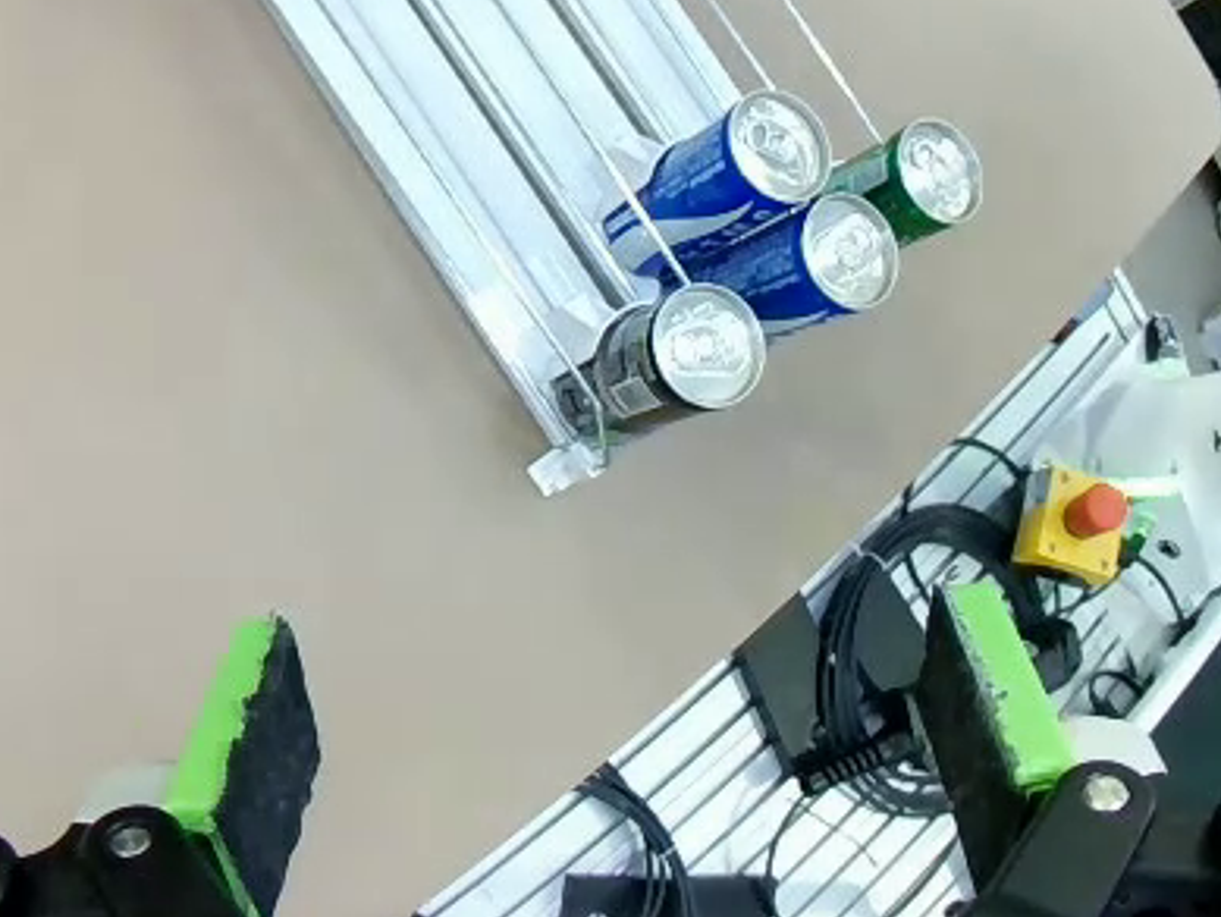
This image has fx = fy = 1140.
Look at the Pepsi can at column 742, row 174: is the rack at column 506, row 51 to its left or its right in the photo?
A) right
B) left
B
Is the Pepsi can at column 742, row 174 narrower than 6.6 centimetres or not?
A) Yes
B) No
A
